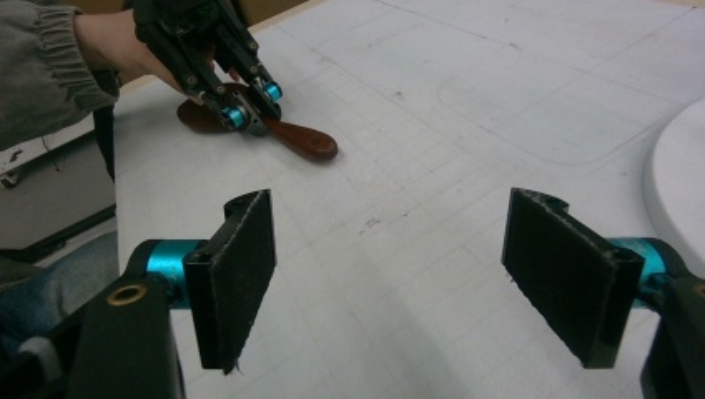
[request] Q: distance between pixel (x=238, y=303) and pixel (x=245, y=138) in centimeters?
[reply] About 27.5 cm apart.
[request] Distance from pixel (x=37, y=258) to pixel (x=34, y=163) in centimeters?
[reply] About 80.7 cm, straight-line.
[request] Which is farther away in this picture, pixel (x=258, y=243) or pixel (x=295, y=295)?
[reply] Pixel (x=295, y=295) is further.
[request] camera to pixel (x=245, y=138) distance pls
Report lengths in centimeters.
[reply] 33.2 cm from the camera.
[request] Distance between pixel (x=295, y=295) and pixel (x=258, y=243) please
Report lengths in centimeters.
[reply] It's about 12.1 cm.
